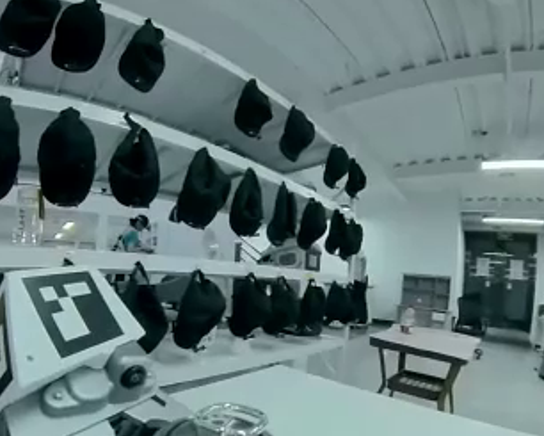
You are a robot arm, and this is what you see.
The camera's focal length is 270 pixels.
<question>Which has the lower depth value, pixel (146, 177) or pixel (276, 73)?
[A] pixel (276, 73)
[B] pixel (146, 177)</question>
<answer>[B] pixel (146, 177)</answer>
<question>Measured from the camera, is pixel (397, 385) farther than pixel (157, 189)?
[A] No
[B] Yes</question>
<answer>[B] Yes</answer>
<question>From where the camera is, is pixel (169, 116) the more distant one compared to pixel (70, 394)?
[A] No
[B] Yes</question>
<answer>[B] Yes</answer>
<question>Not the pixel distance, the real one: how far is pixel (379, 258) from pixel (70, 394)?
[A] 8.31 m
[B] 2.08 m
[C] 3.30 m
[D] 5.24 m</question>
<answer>[D] 5.24 m</answer>
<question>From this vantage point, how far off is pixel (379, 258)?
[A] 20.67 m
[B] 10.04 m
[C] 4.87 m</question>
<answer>[C] 4.87 m</answer>
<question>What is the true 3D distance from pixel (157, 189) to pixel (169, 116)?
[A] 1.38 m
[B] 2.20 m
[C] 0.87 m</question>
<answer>[C] 0.87 m</answer>
